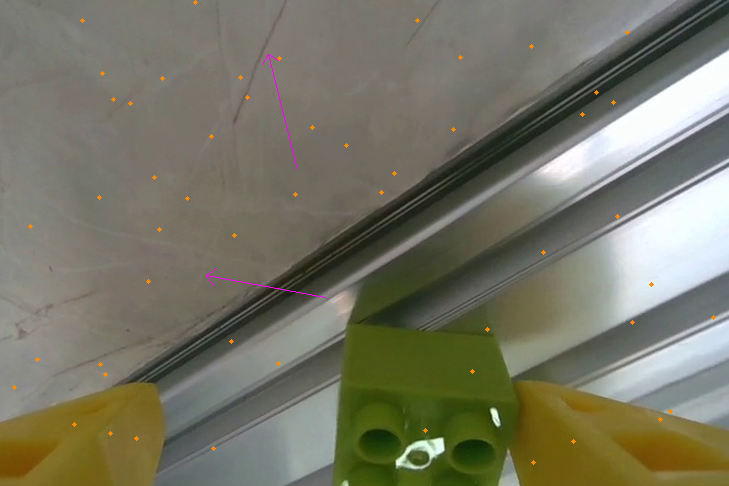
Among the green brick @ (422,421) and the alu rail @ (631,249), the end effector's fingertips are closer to the green brick.
